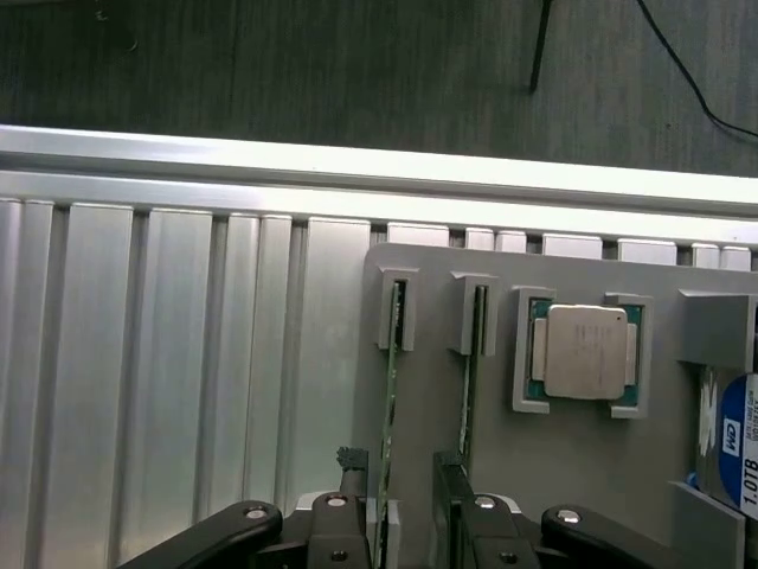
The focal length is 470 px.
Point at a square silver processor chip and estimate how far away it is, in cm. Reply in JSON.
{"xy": [585, 362], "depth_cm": 21.5}
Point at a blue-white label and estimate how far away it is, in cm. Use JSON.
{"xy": [738, 456], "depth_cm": 19.9}
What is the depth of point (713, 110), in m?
1.135
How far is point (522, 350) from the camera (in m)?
0.218
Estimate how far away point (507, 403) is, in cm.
22.5
